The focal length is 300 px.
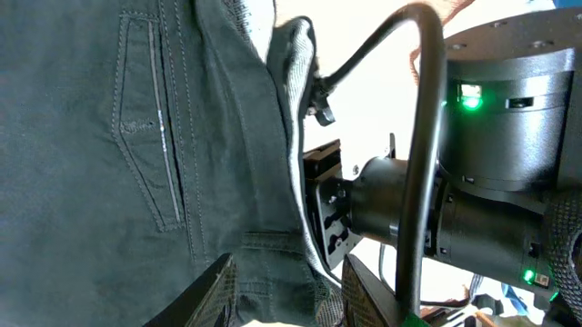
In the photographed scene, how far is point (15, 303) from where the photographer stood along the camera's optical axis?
21.4 centimetres

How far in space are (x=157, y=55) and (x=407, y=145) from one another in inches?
11.13

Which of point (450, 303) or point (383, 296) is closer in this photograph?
point (383, 296)

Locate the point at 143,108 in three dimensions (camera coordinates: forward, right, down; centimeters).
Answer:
(22.2, -11.2, -4.2)

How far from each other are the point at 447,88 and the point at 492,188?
4.2 centimetres

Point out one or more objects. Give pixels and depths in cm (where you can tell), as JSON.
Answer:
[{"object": "black cable", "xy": [427, 136]}, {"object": "shorts", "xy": [91, 136], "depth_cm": 21.1}]

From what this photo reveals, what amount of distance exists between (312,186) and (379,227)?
0.044 m

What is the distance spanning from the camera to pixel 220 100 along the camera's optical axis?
0.231m

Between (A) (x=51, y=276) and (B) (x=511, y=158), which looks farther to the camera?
(A) (x=51, y=276)

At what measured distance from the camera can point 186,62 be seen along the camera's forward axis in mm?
224

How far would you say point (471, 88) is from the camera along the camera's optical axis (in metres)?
0.098

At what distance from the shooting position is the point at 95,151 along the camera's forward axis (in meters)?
0.214

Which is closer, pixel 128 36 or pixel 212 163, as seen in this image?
pixel 128 36

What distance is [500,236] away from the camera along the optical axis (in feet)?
0.405

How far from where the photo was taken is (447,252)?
0.468 feet

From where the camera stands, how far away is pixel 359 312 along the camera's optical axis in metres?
0.075

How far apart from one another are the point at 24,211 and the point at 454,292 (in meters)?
0.566

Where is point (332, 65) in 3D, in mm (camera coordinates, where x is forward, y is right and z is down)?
(286, 40, -96)
